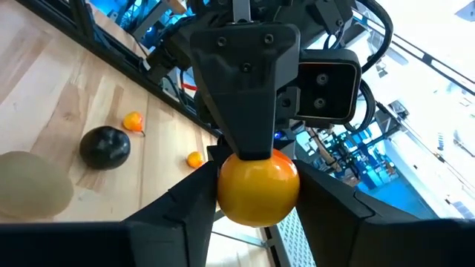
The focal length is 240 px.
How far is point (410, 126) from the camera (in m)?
3.921
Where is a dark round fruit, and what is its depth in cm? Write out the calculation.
Pixel: (105, 145)
Edges: (105, 126), (105, 169)
Size in pixels = 169 - 126 = 43 px
Real size ≈ 5.5 cm
Depth = focal length · real size / size in pixels = 240 · 5.5 / 43 = 30.7 cm
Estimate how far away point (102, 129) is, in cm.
30.5
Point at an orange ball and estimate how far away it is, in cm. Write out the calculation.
Pixel: (257, 182)
Edges: (217, 193), (299, 185)
Size in pixels = √((299 - 217)² + (193 - 185)²) = 82 px
Real size ≈ 3.0 cm
Depth = focal length · real size / size in pixels = 240 · 3.0 / 82 = 8.8 cm
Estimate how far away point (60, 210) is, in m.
0.226
